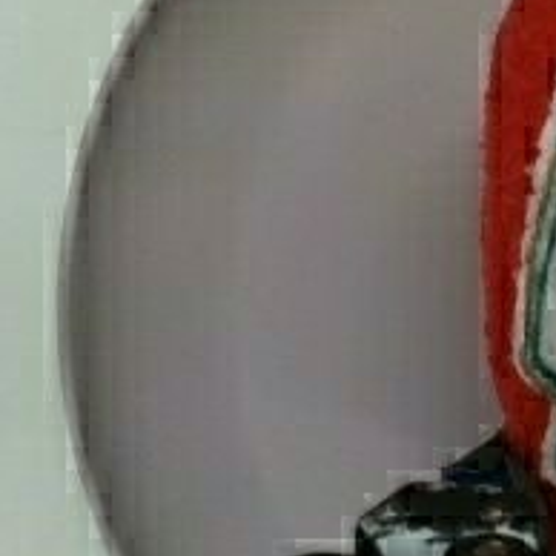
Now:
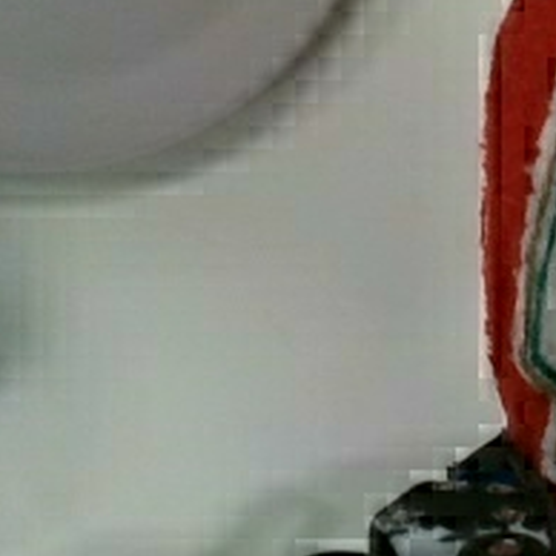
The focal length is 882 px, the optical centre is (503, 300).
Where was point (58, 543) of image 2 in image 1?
out of view
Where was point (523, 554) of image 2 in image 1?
on the gripper
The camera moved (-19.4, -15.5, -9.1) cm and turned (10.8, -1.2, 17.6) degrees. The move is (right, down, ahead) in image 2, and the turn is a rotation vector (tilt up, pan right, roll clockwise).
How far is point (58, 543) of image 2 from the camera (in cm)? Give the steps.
Same point in image 1: out of view, so can't triangulate
Depth ≈ 27.6 cm
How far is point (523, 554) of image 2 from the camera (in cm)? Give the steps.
Same point in image 1: it moves with the camera, so can't triangulate
Depth ≈ 10.9 cm
